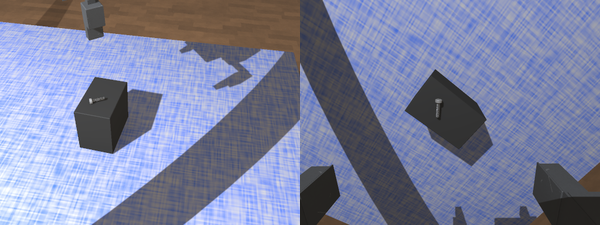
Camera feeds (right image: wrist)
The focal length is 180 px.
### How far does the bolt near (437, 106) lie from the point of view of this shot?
24.5 cm

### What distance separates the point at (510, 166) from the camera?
39.7 cm

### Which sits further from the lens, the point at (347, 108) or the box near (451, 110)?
The point at (347, 108)

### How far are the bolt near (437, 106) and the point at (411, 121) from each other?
12.9 cm

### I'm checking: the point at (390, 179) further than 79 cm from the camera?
No

